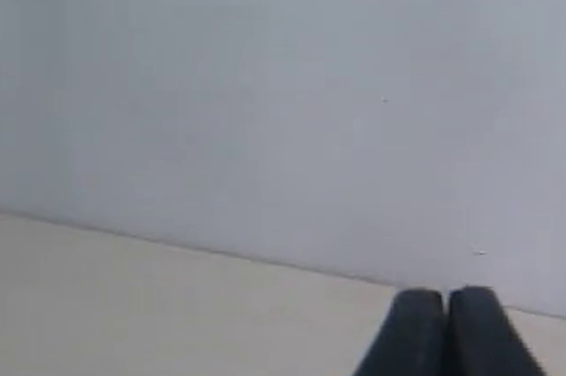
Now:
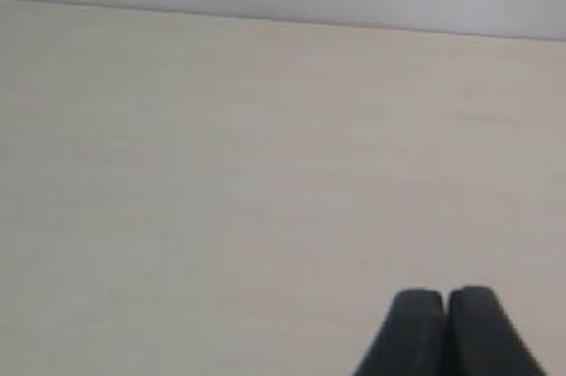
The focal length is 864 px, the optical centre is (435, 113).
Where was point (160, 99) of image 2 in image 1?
[238, 363]
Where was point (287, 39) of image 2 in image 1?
[361, 303]
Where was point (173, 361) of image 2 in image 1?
out of view
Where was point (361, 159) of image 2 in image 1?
out of view
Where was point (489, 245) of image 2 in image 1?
out of view
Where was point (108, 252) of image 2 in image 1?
out of view
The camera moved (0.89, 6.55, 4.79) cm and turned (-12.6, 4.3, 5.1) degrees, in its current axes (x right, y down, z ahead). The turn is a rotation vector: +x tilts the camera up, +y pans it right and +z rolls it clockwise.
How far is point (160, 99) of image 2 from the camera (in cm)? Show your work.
Match in image 1: (238, 363)
Lens distortion: small
Corrected for the turn = (238, 363) rotated by (12.6, -4.3, -5.1) degrees = (192, 188)
Parallax in y = 188 − 99 = 89 px
Pixels from centre = 188 − 113 = 75 px
Depth = (focal length × move down − pixels from centre × move ahead) / parallax = (864 × 6.55 − 75 × 4.79) / 89 = (5659.2 − 359.25) / 89 = 5299.95 / 89 = 59.5 cm
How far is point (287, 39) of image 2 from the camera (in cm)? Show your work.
Match in image 1: (361, 303)
Lens distortion: small
Corrected for the turn = (361, 303) rotated by (12.6, -4.3, -5.1) degrees = (306, 120)
Parallax in y = 120 − 39 = 81 px
Pixels from centre = 120 − 113 = 7 px
Depth = (focal length × move down − pixels from centre × move ahead) / parallax = (864 × 6.55 − 7 × 4.79) / 81 = (5659.2 − 33.53) / 81 = 5625.67 / 81 = 69.5 cm
